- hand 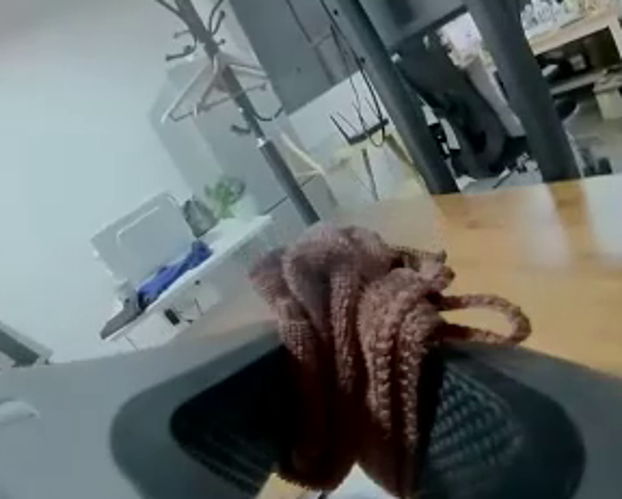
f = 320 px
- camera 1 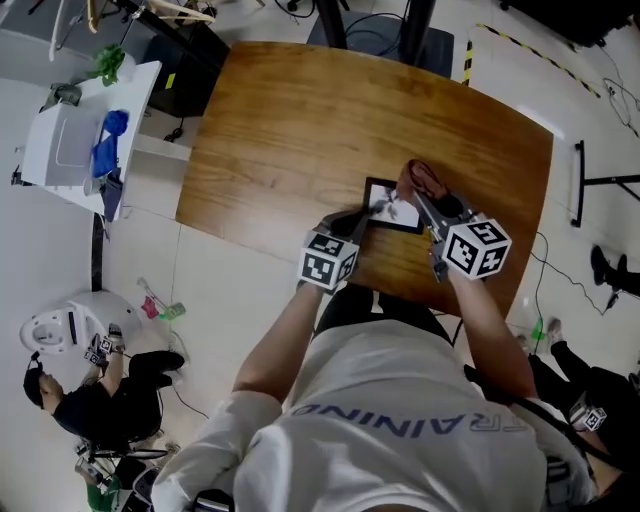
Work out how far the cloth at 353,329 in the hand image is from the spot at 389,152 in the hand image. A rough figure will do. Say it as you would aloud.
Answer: One hundred ninety-seven centimetres
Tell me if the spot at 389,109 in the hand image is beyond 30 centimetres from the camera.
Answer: Yes
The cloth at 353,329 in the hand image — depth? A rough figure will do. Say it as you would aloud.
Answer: Nine centimetres
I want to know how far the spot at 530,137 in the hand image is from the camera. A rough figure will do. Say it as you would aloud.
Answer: Thirty-four centimetres
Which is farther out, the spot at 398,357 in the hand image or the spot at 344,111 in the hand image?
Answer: The spot at 344,111 in the hand image
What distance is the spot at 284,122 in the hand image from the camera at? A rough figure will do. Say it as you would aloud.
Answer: One hundred three centimetres
